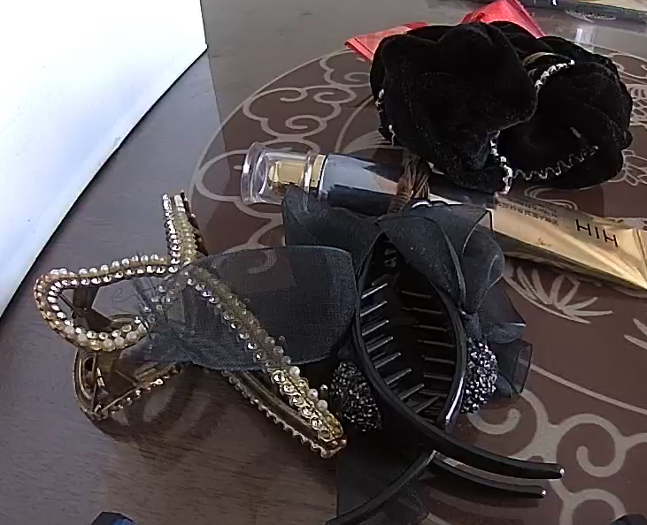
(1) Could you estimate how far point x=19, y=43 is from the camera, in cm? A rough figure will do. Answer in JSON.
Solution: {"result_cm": 15}
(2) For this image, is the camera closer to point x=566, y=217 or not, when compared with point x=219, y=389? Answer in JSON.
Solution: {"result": false}
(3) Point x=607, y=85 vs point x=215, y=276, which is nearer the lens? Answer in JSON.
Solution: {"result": "point x=215, y=276"}
